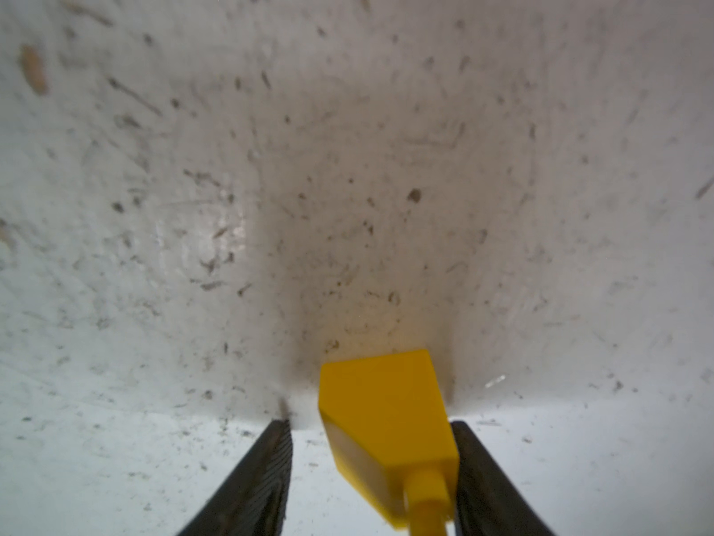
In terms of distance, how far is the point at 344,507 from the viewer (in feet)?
0.428

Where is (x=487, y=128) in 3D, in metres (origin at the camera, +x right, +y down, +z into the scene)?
(0.025, -0.025, 0.057)

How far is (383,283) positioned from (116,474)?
0.120 metres

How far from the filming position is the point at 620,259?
2.84 inches

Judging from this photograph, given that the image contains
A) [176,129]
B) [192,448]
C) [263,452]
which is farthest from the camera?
[192,448]

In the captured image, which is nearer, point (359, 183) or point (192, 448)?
point (359, 183)

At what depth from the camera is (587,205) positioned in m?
0.065

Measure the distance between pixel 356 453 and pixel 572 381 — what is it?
75 millimetres

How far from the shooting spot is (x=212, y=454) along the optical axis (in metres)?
0.107

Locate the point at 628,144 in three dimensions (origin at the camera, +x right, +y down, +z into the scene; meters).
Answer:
(0.056, -0.024, 0.059)

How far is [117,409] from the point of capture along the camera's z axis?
0.093 m

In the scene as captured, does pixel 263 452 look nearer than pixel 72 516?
Yes

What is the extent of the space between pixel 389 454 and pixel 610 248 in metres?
0.070

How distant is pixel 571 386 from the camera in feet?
0.315

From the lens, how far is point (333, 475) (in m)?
0.117

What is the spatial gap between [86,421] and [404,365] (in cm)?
9.9

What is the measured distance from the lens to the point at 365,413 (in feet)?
0.238
